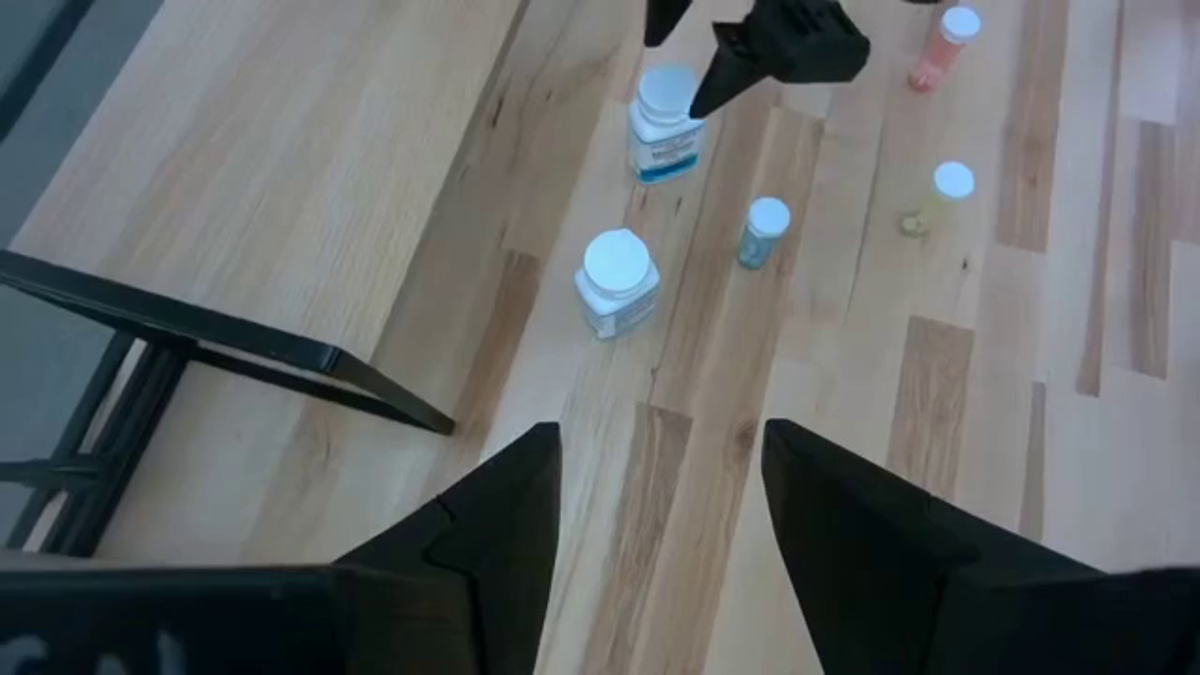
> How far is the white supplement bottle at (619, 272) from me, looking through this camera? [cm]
36.0 cm
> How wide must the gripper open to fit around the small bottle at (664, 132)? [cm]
4.9 cm
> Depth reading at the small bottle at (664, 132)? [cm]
40.9 cm
